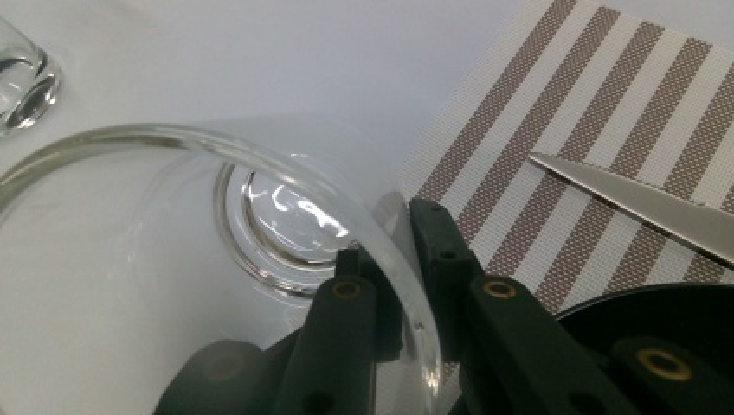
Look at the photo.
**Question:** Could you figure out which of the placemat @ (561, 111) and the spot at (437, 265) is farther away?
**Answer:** the placemat @ (561, 111)

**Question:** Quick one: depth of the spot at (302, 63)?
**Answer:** 22.1 cm

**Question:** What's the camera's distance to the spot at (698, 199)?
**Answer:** 16.6 cm

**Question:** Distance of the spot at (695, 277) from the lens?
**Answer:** 15.6 cm

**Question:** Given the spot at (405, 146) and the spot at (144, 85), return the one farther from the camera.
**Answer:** the spot at (144, 85)

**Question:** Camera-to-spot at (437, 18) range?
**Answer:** 21.8 cm

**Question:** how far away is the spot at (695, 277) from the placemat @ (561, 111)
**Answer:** 9.3 cm

